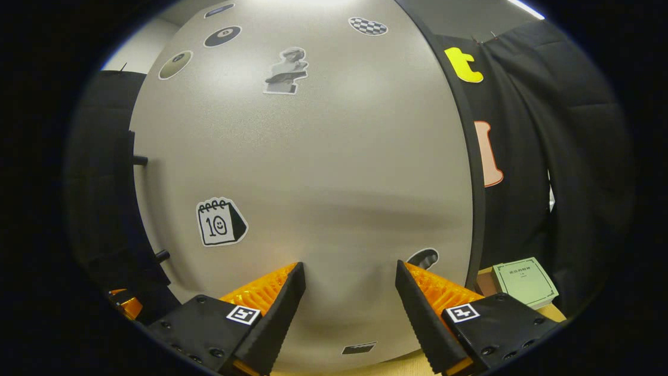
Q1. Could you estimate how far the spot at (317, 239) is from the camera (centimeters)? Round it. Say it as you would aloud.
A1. Sixteen centimetres

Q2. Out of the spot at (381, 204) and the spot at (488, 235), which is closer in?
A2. The spot at (381, 204)

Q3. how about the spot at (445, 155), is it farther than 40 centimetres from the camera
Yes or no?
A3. No

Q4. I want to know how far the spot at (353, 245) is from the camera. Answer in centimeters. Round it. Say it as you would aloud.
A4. Sixteen centimetres

